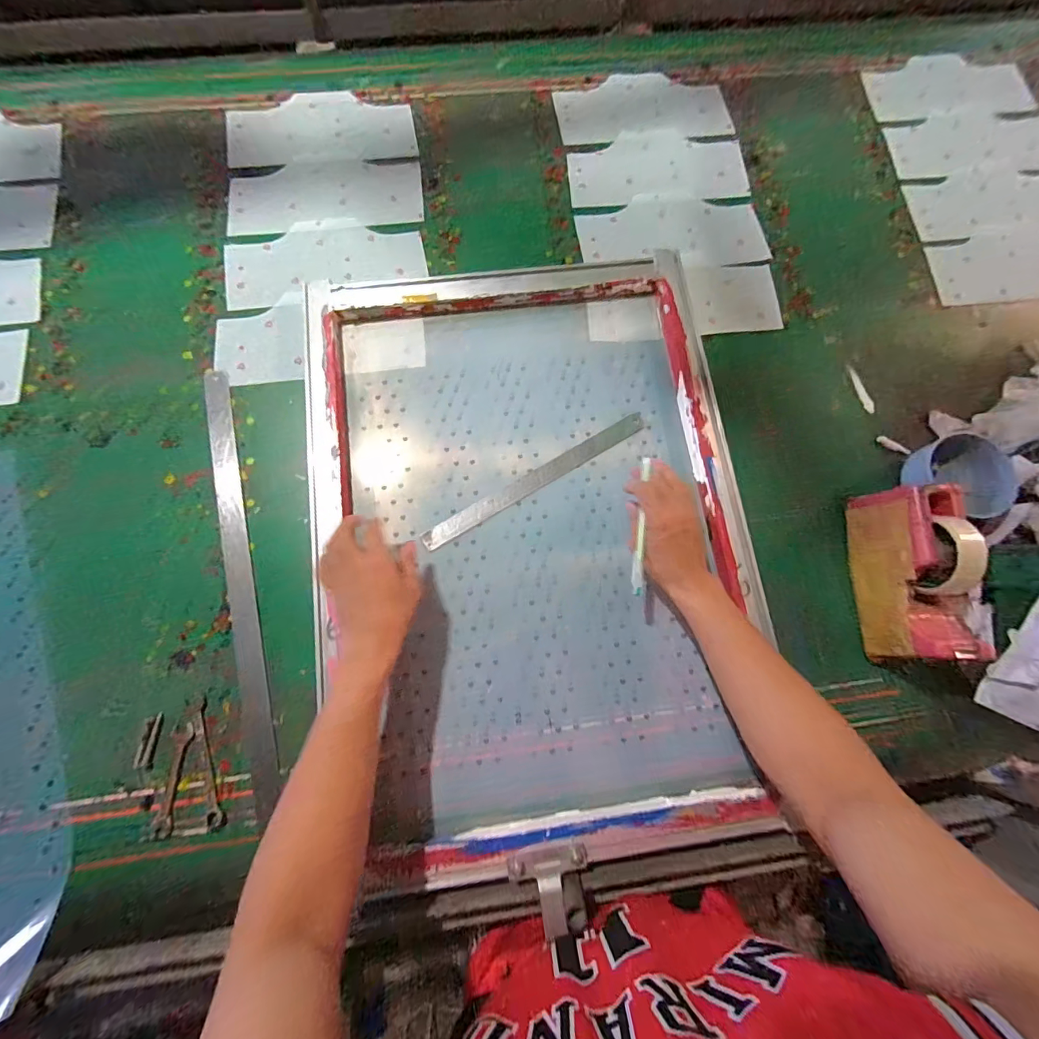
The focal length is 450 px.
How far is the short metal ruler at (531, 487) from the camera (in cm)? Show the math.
Edges: (421, 546), (642, 418)
Real span across the line of sight ≈ 34.2 cm
Span in pixels = sqrt((642 - 421)^2 + (546 - 418)^2) = 255 px
Depth = focal length * real span / span in pixels = 450 * 34.2 / 255 = 60.4 cm
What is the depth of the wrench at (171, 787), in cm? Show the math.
Edges: (188, 722), (159, 840)
Real span across the line of sight ≈ 13.7 cm
Span in pixels = sqrt((188 - 159)^2 + (840 - 722)^2) = 122 px
Depth = focal length * real span / span in pixels = 450 * 13.7 / 122 = 50.5 cm
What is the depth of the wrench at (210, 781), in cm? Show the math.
Edges: (202, 699), (218, 831)
Real span across the line of sight ≈ 15.0 cm
Span in pixels = sqrt((218 - 202)^2 + (831 - 699)^2) = 133 px
Depth = focal length * real span / span in pixels = 450 * 15.0 / 133 = 50.8 cm
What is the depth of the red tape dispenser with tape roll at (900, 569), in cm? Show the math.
Edges: (926, 486), (927, 661)
Real span across the line of sight ≈ 20.8 cm
Span in pixels = sqrt((927 - 926)^2 + (661 - 486)^2) = 175 px
Depth = focal length * real span / span in pixels = 450 * 20.8 / 175 = 53.5 cm
